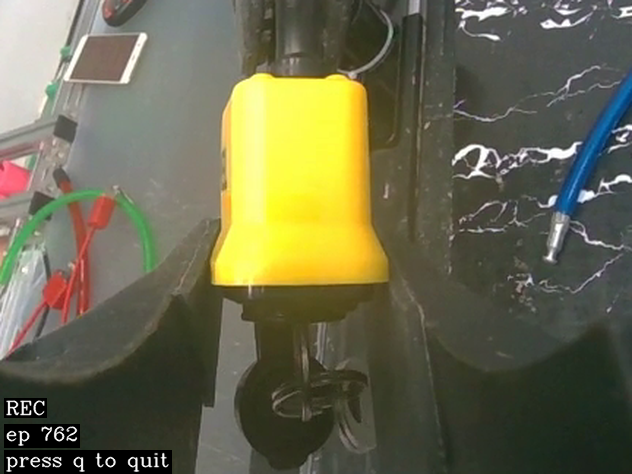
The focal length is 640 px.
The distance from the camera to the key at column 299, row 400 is 125 mm.
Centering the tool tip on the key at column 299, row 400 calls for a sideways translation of 6 mm right.
